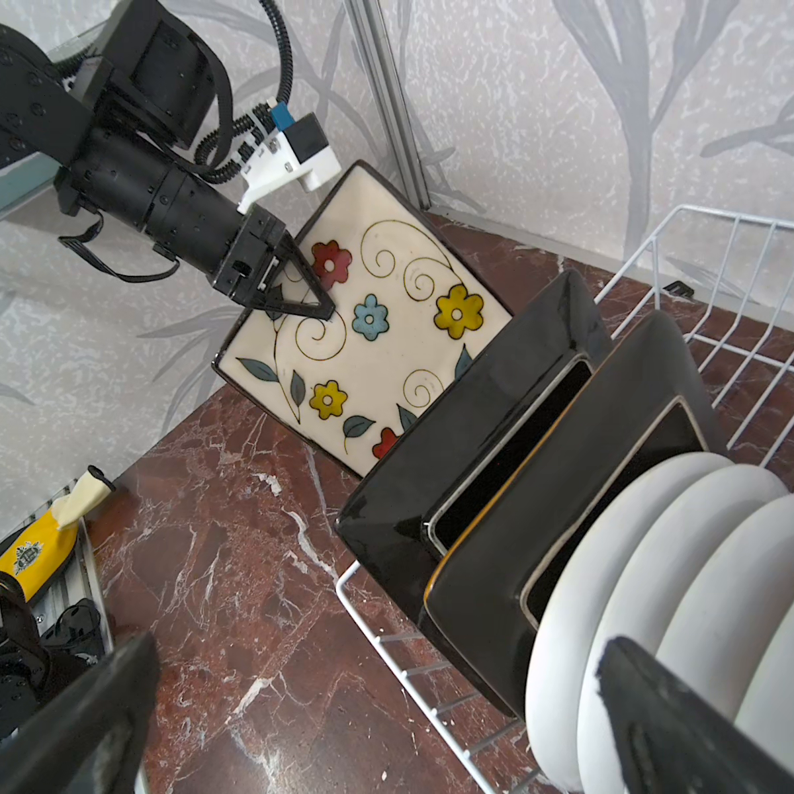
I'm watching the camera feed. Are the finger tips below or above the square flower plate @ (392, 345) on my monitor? below
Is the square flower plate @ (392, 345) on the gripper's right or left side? right
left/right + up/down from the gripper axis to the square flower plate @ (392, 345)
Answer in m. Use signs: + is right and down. 0.024, 0.059
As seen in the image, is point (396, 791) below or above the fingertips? below
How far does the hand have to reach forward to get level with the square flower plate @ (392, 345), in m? 0.337
